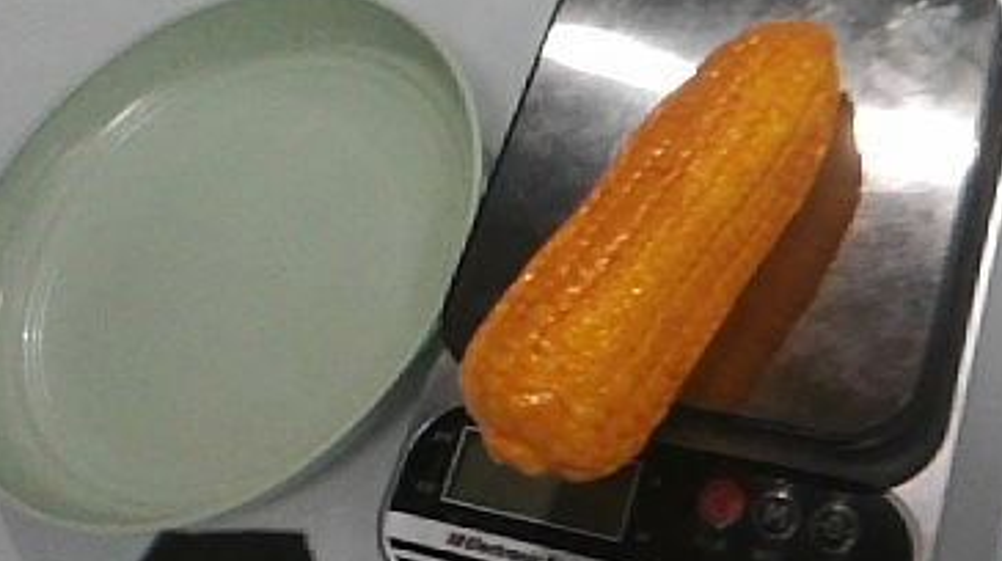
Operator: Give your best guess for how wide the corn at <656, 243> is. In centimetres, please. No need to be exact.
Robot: Somewhere near 4 centimetres.
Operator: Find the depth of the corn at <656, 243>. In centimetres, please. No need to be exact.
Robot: It's roughly 32 centimetres from the lens.
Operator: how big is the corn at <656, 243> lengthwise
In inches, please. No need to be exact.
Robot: 5 inches.
